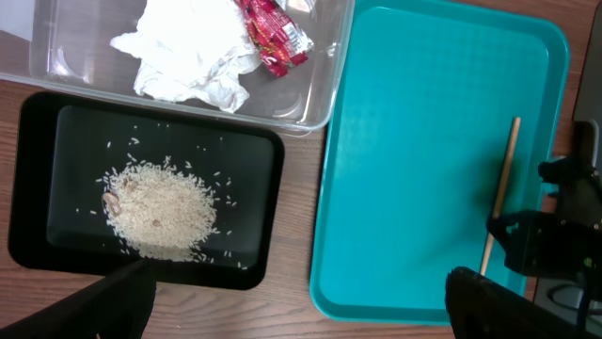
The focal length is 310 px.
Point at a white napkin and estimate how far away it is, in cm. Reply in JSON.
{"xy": [188, 56], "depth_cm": 33.2}
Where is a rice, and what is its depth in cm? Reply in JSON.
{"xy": [154, 207], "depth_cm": 36.6}
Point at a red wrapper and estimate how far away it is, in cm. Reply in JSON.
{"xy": [273, 34], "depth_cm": 33.7}
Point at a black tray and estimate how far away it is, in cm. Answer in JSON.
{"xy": [38, 122], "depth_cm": 32.5}
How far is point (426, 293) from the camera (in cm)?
42.0
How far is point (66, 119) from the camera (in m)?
0.35
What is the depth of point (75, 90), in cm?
30.1
